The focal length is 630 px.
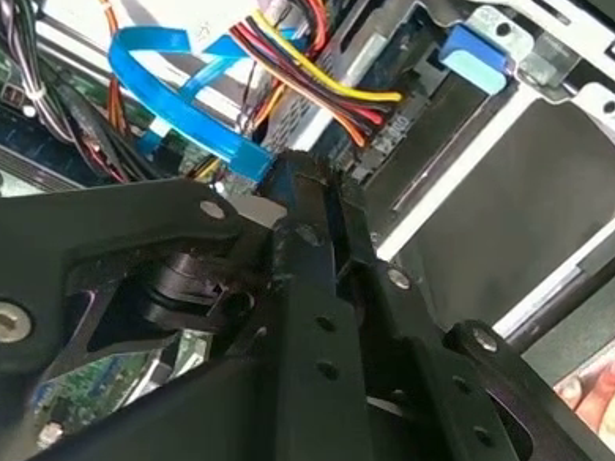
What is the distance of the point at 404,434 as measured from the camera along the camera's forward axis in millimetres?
89

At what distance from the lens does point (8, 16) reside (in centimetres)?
21.5

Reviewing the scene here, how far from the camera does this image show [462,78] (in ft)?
0.534

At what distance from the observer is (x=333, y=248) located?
0.134 meters

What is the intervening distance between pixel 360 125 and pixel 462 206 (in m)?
0.136

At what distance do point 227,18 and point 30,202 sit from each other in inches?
3.77

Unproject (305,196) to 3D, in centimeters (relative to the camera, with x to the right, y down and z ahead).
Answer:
(-0.1, -0.7, 13.6)

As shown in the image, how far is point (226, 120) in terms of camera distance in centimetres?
32.4

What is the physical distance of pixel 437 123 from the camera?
17.0 centimetres

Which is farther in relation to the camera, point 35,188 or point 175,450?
point 35,188

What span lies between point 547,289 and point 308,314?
0.113 metres

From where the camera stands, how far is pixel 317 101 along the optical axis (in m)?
0.164

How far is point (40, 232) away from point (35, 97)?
17.6 cm

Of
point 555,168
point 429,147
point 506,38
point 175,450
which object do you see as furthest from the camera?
point 555,168

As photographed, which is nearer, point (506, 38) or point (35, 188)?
point (506, 38)

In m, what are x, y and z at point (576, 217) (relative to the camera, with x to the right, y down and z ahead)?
(0.085, -0.004, 0.202)

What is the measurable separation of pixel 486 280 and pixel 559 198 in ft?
0.131

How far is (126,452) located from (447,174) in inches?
5.17

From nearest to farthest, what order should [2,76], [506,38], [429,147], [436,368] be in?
[436,368] → [506,38] → [429,147] → [2,76]

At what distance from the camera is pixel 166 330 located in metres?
0.112

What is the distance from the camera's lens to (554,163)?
0.231 metres

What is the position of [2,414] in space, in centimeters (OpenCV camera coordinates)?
(-3.3, 2.0, 6.6)

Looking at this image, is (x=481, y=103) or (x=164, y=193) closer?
(x=164, y=193)
